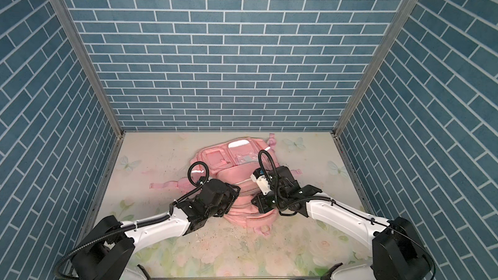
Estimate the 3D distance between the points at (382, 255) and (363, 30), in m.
0.830
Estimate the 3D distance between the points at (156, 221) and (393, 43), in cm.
105.8
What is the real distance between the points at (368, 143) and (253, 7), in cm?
75.5
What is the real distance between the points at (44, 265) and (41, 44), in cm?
70.9
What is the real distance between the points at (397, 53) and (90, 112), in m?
1.260
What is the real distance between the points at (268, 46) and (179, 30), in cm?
34.9
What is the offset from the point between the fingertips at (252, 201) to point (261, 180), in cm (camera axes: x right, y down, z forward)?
2.3, -8.7, -6.8
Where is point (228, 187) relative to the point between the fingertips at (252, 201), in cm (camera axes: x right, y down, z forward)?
-9.3, -7.0, -9.6
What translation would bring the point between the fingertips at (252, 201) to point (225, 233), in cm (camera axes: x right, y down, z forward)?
-10.1, 12.9, 2.2
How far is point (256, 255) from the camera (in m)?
0.837
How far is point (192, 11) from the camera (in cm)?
81.6
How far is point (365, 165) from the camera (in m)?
1.054
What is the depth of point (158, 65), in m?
0.976
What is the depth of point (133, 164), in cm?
110.2
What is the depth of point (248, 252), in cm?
84.3
